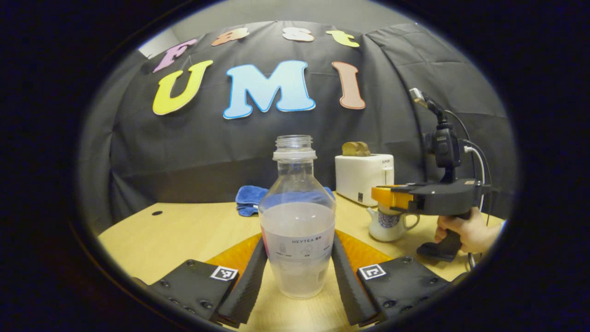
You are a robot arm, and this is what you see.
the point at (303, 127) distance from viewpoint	20.9 in
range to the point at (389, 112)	21.1 in
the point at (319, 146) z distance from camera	21.7 in
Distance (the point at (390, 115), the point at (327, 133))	13.2 in
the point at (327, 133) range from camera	21.7 in
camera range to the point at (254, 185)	20.9 in
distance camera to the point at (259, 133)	20.1 in
